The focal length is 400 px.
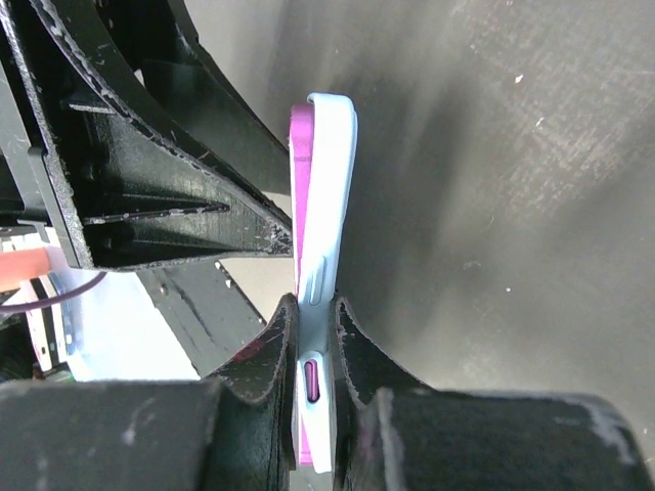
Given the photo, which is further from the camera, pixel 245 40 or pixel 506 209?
pixel 245 40

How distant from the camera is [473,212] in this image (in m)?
0.15

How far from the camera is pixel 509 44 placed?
0.425ft

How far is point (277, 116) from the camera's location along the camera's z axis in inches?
8.46

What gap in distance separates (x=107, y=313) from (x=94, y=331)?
0.300 ft

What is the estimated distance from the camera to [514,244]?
0.467 feet

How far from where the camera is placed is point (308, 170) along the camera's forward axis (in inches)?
4.72

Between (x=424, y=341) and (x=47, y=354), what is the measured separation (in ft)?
2.29

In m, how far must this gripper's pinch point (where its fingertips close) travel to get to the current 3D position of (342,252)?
0.06

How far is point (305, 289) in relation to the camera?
129mm

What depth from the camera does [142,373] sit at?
17.96 inches

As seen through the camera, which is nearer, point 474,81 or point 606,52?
point 606,52

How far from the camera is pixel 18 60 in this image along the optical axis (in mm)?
101

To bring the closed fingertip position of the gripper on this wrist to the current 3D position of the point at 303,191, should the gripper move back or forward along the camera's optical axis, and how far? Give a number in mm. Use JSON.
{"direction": "back", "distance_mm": 27}

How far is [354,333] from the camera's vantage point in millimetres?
104

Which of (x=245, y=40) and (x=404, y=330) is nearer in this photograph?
(x=404, y=330)

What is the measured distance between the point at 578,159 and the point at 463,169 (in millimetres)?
38

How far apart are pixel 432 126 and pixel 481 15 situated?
0.04m

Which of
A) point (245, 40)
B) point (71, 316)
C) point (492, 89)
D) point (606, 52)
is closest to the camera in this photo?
point (606, 52)

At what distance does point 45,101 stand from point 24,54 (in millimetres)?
12

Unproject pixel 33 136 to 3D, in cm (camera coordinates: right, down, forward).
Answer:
(-9.4, -3.6, 12.7)

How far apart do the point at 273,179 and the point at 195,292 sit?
162 mm

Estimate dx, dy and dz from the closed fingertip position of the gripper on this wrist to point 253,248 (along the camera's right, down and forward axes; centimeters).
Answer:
(-2.6, -2.1, 1.4)

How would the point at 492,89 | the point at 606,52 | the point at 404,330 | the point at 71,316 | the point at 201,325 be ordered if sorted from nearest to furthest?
the point at 606,52 → the point at 492,89 → the point at 404,330 → the point at 201,325 → the point at 71,316

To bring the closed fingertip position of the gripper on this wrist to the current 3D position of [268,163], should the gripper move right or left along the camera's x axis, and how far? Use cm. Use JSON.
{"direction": "left", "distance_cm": 2.4}

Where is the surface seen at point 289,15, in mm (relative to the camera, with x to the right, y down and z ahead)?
(-19, -114, 194)

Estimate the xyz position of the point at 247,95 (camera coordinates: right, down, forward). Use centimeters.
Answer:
(-4.6, -8.8, 23.0)
